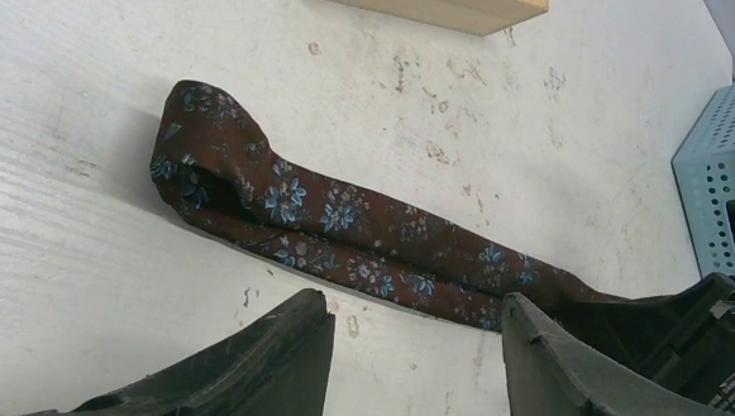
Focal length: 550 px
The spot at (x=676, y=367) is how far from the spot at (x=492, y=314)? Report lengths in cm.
11.5

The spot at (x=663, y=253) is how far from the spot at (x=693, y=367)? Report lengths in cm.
33.0

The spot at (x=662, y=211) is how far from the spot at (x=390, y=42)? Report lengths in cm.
42.4

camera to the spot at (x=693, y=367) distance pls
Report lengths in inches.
11.3

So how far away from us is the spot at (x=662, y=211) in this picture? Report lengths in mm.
586

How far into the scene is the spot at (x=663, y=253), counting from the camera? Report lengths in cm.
58.0

